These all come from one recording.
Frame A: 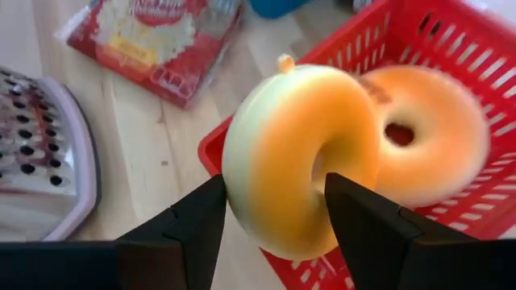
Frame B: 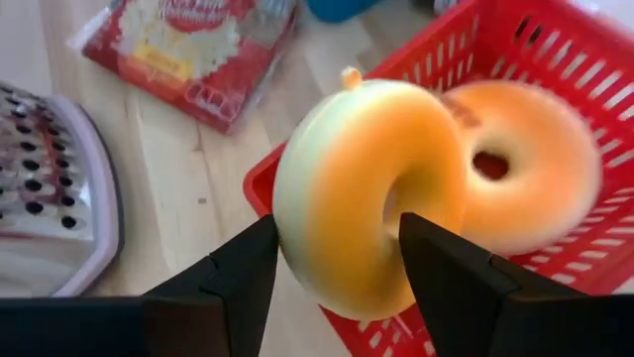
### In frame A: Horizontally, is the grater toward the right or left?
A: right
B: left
B

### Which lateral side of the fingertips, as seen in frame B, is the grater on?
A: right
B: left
B

